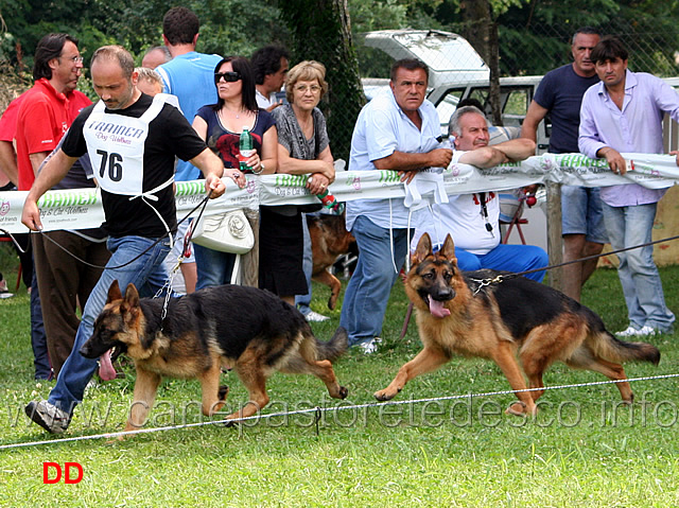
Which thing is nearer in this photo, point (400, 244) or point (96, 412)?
point (96, 412)

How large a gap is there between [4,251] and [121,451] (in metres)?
20.7

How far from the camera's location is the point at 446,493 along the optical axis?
810 cm

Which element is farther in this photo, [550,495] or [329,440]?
[329,440]

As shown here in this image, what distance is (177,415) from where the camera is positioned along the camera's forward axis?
12.0 m

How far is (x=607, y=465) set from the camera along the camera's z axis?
8.84 m

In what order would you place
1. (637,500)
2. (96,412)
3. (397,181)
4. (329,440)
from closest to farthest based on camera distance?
(637,500) < (329,440) < (96,412) < (397,181)

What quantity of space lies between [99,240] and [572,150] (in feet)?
17.8

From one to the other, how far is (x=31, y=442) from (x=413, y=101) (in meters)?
6.05

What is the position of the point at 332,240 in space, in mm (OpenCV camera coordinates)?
(-72, -144, 20078)

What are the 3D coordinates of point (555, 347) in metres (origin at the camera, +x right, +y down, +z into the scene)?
(1.35, 0.58, 12.00)

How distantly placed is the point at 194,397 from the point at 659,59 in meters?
26.5

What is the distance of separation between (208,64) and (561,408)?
5164mm

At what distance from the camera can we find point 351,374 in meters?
14.2

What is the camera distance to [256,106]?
14477mm

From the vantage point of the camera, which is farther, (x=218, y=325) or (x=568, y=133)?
(x=568, y=133)

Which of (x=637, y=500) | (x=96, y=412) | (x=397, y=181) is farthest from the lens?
(x=397, y=181)

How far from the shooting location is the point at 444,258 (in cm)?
1198

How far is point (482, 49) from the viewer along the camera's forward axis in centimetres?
3956

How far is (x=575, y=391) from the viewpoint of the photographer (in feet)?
41.7

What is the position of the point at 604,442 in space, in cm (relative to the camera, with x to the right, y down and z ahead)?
(133, 95, 968)

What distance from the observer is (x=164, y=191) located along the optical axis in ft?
36.3

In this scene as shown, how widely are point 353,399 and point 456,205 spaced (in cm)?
355
